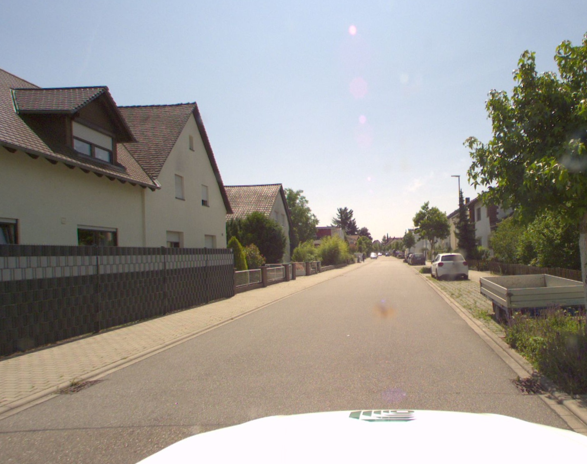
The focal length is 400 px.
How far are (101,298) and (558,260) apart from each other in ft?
49.7

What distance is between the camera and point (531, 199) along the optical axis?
5.44 m

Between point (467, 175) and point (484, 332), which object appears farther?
point (484, 332)

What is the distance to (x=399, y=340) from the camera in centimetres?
677

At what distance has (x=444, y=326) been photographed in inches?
309

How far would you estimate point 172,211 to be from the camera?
1971 centimetres

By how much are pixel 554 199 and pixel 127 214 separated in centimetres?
1496

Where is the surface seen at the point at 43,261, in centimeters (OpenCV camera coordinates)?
(-441, 57, 843)

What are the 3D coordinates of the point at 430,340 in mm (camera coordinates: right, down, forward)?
(2475, 1918, 6737)

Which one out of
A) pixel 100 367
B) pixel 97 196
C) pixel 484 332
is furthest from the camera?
pixel 97 196

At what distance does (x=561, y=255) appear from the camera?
14.3 meters

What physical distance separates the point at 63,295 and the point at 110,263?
142cm

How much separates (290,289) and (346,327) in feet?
34.4

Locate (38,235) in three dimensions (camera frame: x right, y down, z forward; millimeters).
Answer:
(-6723, 166, 12693)

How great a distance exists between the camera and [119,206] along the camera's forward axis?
1620cm

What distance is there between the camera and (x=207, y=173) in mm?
23686

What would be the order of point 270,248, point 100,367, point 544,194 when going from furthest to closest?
1. point 270,248
2. point 100,367
3. point 544,194

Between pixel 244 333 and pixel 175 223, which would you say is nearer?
pixel 244 333

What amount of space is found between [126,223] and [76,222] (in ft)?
8.26

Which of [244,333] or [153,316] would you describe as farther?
[153,316]

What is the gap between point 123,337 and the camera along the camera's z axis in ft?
29.0

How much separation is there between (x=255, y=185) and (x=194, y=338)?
3242 cm

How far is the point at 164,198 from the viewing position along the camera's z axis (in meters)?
19.1
